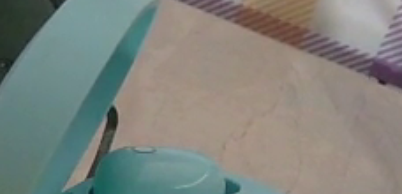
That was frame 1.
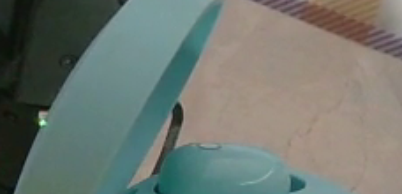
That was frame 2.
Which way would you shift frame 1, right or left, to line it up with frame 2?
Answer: Right
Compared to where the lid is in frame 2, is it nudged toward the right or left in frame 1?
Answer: Left
